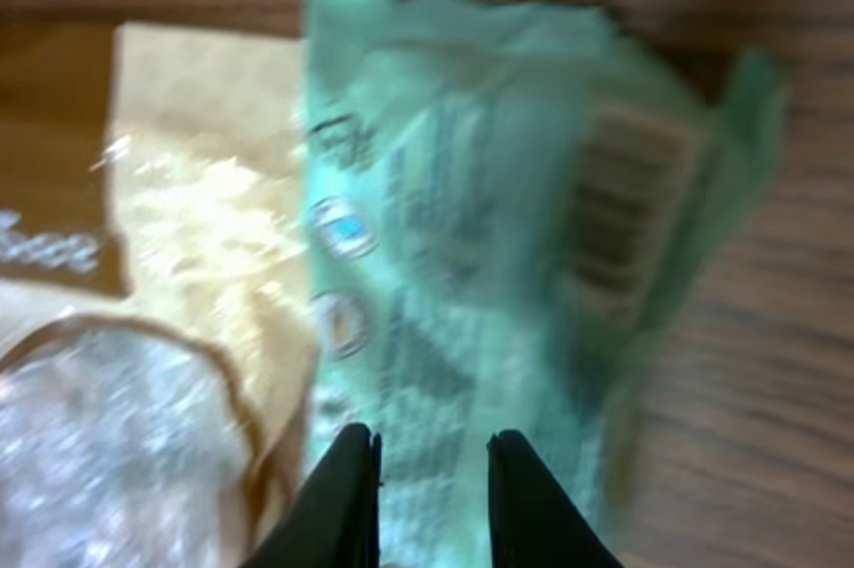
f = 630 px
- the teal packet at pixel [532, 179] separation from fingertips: 4 centimetres
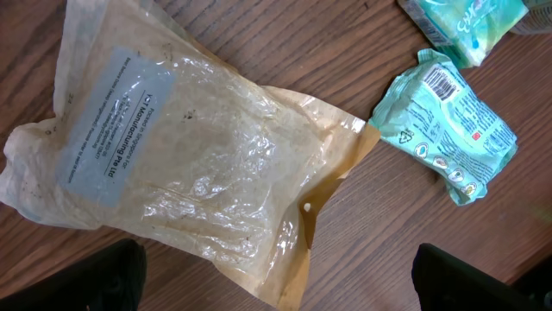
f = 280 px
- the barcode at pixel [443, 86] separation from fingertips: 18 centimetres
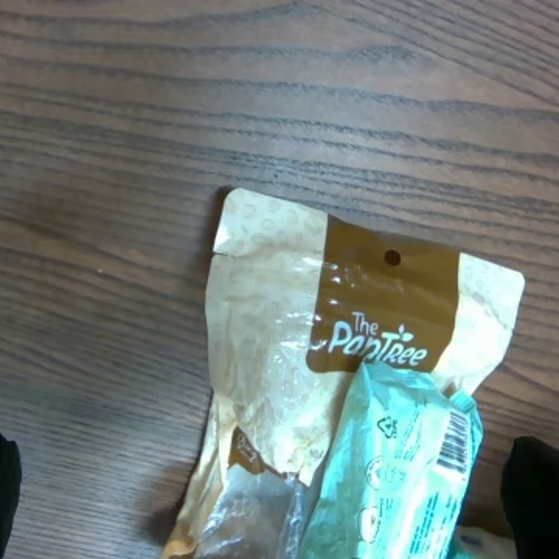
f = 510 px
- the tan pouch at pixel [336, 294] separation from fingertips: 11 centimetres
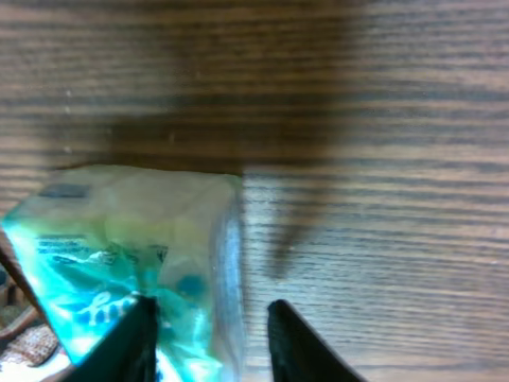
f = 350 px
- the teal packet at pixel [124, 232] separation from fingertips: 4 centimetres
